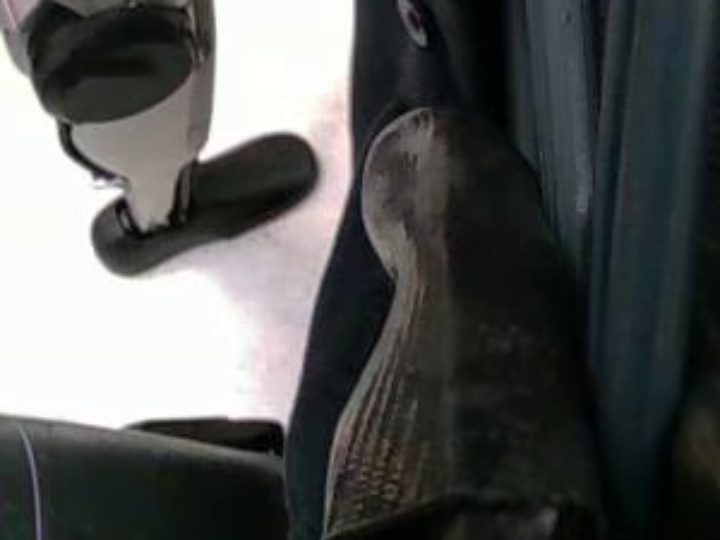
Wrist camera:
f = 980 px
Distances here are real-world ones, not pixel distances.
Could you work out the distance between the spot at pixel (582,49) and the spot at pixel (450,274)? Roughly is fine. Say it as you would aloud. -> three centimetres
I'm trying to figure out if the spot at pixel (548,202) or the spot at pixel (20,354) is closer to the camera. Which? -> the spot at pixel (548,202)
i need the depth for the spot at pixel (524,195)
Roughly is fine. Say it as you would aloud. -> seven centimetres
